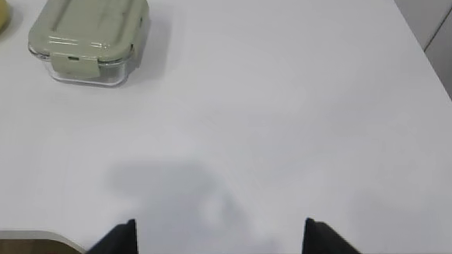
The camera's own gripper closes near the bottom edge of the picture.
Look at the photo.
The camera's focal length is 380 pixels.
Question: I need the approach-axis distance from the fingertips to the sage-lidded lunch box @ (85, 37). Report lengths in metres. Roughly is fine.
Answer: 0.30 metres

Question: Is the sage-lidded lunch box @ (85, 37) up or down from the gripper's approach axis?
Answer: up

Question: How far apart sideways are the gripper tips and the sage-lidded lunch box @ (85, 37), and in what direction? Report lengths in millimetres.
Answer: 127 millimetres left

